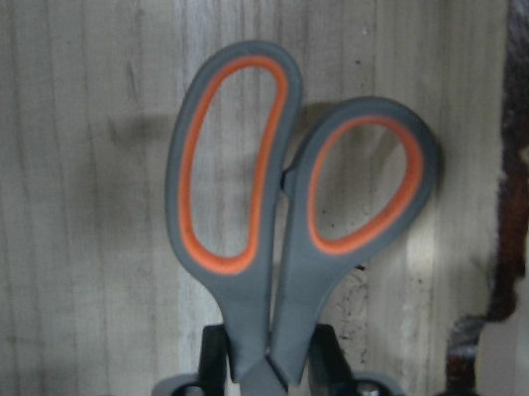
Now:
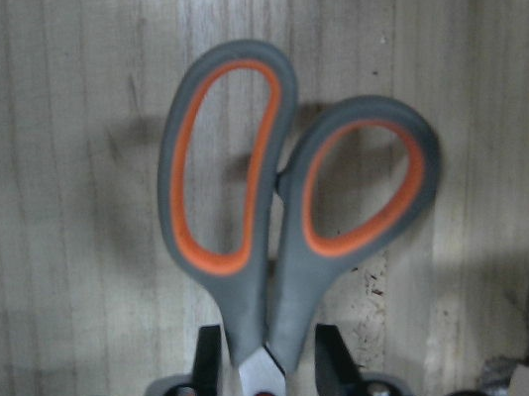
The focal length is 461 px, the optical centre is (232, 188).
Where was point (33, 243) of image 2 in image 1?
[36, 220]
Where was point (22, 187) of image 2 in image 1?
[26, 168]
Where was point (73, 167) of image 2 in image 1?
[75, 149]
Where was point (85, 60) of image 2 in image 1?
[86, 48]
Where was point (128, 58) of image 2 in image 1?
[127, 47]
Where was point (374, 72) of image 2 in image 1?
[357, 61]
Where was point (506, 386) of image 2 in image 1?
[474, 345]
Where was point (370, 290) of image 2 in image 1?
[353, 266]
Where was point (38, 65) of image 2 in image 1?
[42, 53]
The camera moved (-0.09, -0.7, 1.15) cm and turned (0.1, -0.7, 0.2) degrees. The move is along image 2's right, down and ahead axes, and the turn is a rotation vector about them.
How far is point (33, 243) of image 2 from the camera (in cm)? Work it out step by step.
Match in image 1: (36, 220)
Lens distortion: small
Without the rotation = (36, 220) rotated by (-0.1, 0.7, -0.2) degrees = (43, 221)
Shift in y = 221 - 243 = -22 px
Pixels from centre = 221 - 188 = 33 px
Depth = (focal length * move down - pixels from centre * move ahead) / shift = (461 * (-0.7) - 33 * 1.15) / (-22) = (-322.7 - 37.95) / (-22) = -360.65 / (-22) = 16.4 cm
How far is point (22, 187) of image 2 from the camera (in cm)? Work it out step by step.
Match in image 1: (26, 168)
Lens distortion: small
Without the rotation = (26, 168) rotated by (-0.1, 0.7, -0.2) degrees = (33, 170)
Shift in y = 170 - 187 = -17 px
Pixels from centre = 170 - 188 = -18 px
Depth = (focal length * move down - pixels from centre * move ahead) / shift = (461 * (-0.7) - (-18) * 1.15) / (-17) = (-322.7 - (-20.7)) / (-17) = -302 / (-17) = 17.8 cm
